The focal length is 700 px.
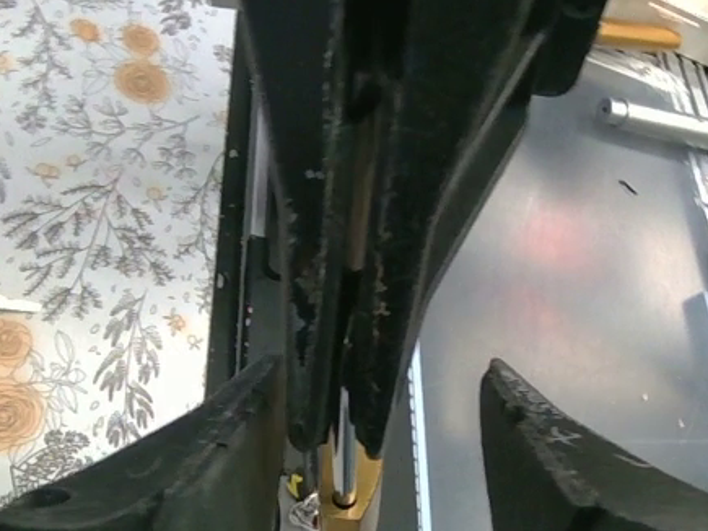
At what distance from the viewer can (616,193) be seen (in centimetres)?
70.3

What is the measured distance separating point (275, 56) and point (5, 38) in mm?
486

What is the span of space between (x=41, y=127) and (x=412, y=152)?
44.6 cm

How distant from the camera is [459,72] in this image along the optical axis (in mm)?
87

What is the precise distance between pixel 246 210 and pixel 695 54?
688 millimetres

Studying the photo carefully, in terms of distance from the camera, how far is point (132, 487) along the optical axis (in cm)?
8.0

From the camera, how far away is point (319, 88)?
0.09 meters

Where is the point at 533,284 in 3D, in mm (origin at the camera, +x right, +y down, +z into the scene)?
(154, 16, 594)

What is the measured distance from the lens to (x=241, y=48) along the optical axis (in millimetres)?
583

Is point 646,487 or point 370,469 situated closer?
point 646,487

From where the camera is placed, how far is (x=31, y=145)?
1.532ft

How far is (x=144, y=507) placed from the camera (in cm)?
7.2

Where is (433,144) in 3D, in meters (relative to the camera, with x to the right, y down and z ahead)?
(0.010, -0.016, 0.091)

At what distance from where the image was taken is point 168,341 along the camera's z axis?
442 mm

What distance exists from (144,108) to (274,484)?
43.8 centimetres

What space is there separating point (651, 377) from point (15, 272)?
19.92 inches

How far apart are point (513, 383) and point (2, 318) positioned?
0.37m

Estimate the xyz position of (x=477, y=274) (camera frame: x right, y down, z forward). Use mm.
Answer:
(102, 8, 572)

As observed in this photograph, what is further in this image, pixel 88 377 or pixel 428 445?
pixel 428 445

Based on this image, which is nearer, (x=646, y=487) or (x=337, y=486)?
(x=646, y=487)

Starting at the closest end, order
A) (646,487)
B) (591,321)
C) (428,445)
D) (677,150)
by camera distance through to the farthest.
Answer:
(646,487) → (428,445) → (591,321) → (677,150)

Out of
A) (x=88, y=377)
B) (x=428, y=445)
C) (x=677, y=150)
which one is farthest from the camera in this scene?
(x=677, y=150)

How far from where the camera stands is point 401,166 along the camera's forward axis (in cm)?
9.2
